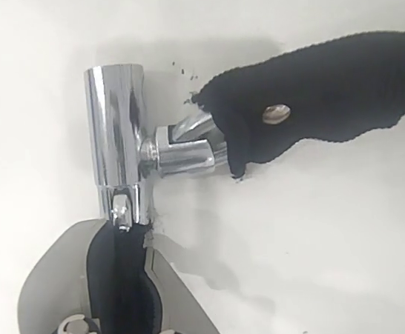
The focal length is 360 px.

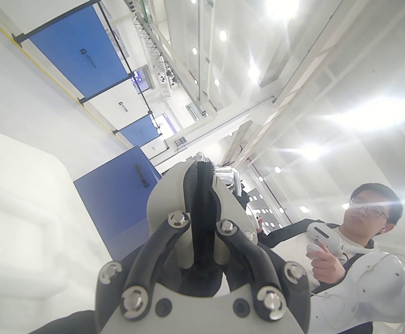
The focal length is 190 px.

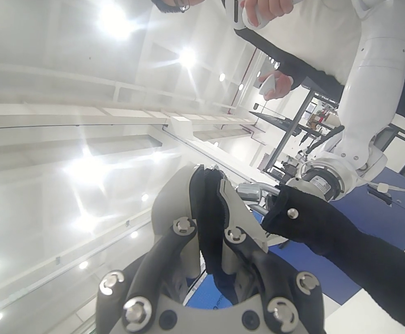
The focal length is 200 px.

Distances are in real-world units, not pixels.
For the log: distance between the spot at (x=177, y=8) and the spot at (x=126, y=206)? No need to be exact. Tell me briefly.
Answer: Roughly 513 cm in a straight line.
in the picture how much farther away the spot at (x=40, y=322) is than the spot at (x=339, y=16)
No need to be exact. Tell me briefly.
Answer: Close to 334 cm.
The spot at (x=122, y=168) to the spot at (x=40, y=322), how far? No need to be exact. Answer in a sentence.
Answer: My estimate is 378 cm.
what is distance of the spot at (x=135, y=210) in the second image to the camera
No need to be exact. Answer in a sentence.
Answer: It's about 82 cm away.
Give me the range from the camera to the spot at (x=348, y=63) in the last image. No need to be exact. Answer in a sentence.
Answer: That's 50 cm.
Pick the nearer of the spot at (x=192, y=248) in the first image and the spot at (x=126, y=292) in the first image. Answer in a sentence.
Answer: The spot at (x=126, y=292) in the first image is closer.
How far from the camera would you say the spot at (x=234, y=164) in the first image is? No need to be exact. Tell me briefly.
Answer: About 11 cm.
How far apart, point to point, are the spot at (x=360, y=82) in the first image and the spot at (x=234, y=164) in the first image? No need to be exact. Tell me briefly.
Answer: About 4 cm.
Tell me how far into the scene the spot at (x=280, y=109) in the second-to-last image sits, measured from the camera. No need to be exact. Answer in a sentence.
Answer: It's 583 cm away.
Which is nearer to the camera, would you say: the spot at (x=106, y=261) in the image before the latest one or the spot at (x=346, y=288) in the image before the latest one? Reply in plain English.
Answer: the spot at (x=346, y=288) in the image before the latest one
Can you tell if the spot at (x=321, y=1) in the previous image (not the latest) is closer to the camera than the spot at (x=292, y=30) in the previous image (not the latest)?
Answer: Yep
